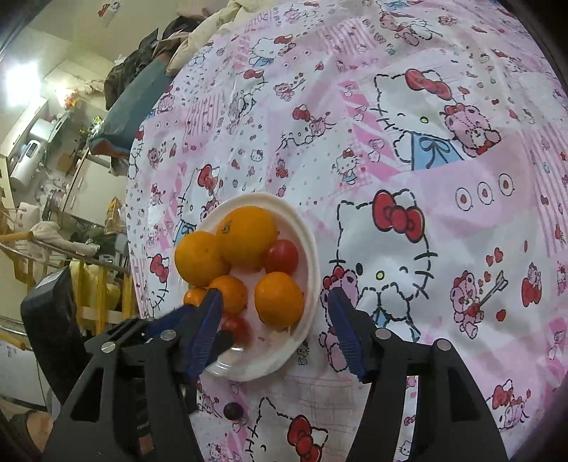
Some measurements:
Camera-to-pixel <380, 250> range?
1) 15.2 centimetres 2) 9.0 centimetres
1)
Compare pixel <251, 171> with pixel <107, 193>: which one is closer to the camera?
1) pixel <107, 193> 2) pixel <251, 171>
2)
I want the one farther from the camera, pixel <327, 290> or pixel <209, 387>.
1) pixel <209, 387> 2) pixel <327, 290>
1)
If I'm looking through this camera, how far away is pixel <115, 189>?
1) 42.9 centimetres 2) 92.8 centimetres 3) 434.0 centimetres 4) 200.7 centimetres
4)
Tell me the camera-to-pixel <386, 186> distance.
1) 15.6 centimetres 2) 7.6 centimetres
1)
